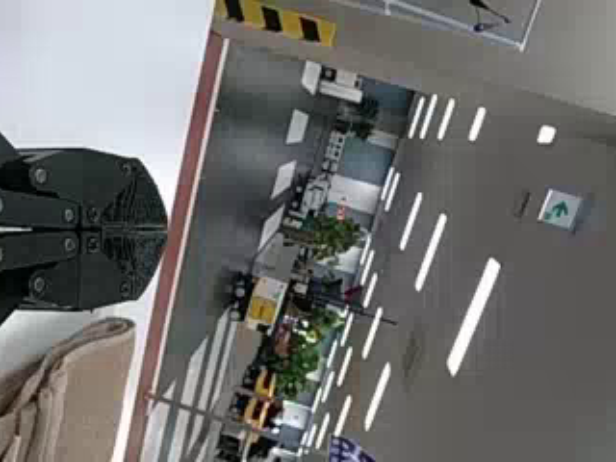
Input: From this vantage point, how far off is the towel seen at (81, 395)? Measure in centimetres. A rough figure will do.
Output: about 42 centimetres
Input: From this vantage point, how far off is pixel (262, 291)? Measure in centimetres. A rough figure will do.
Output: about 592 centimetres
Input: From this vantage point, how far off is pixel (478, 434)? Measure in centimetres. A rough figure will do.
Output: about 346 centimetres
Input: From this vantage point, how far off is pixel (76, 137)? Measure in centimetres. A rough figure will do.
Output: about 37 centimetres
